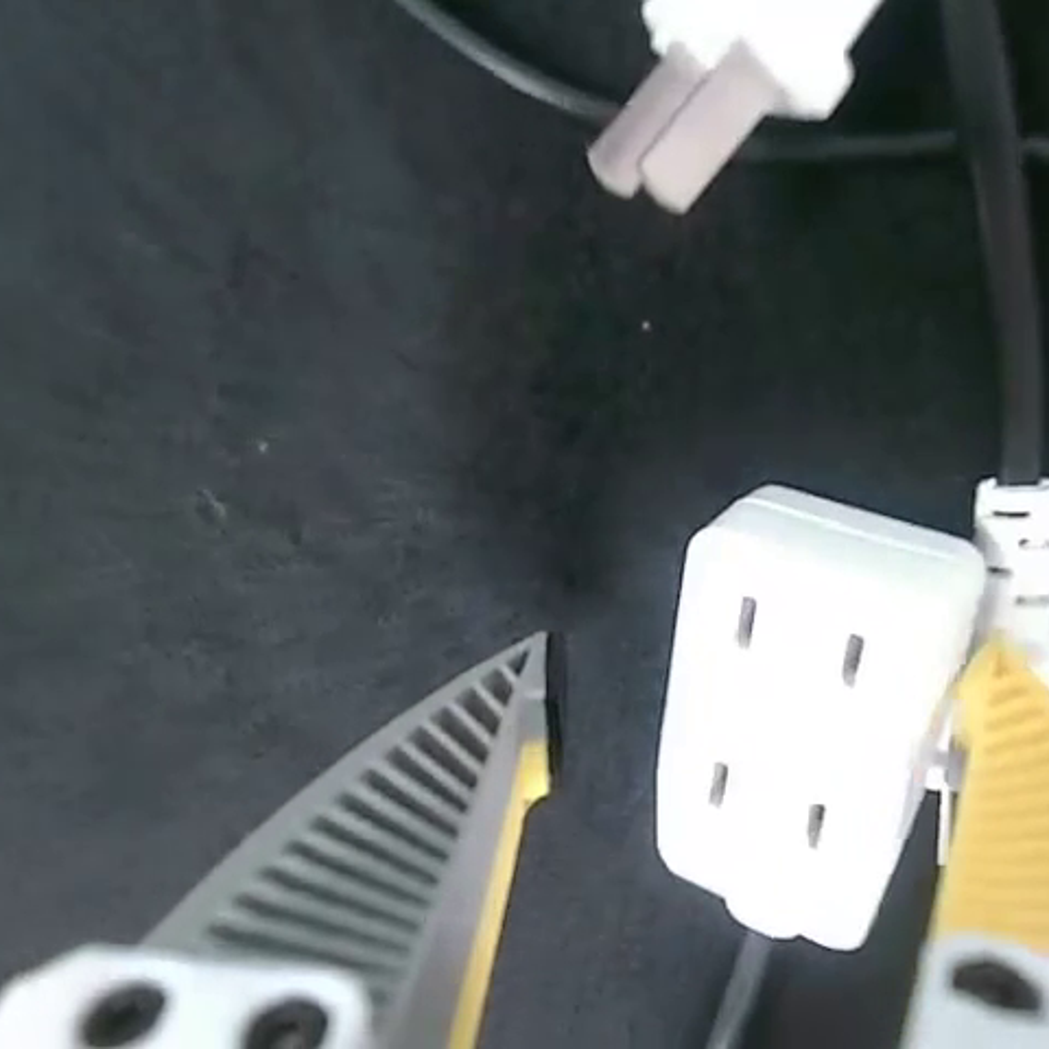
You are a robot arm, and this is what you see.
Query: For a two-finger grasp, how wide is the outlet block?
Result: 0.030 m
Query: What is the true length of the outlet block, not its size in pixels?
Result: 0.052 m
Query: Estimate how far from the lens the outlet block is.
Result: 0.110 m
